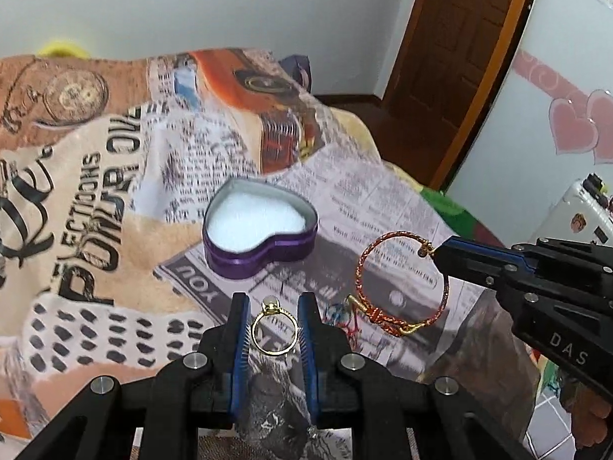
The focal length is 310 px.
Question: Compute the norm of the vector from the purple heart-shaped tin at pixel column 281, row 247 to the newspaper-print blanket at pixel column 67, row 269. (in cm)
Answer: Somewhere around 16.9 centimeters.

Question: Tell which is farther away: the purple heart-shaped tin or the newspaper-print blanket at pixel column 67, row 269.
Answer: The purple heart-shaped tin is farther.

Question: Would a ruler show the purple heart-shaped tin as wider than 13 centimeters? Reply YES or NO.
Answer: NO

